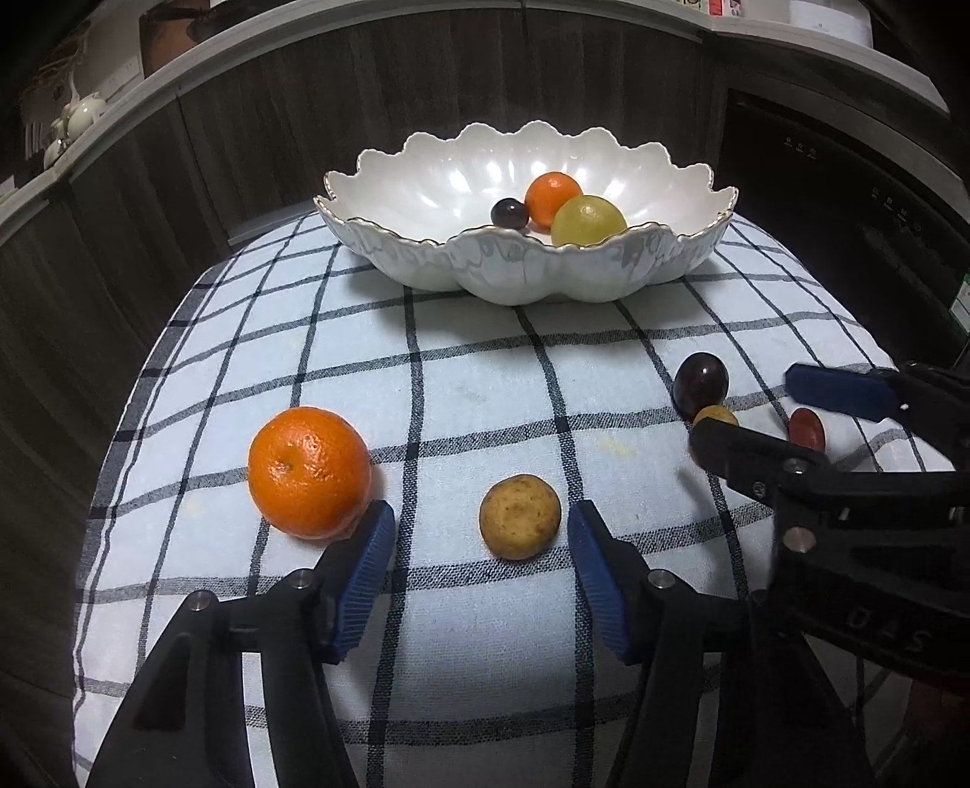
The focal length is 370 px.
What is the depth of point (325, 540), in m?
0.12
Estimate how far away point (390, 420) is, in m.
0.16
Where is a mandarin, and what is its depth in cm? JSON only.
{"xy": [308, 474], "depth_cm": 10.6}
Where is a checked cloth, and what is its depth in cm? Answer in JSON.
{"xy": [461, 388], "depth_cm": 16.5}
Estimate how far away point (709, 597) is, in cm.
6.4
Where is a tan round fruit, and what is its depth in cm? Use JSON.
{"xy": [520, 515], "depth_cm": 10.6}
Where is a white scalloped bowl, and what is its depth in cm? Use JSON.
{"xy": [526, 268], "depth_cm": 13.9}
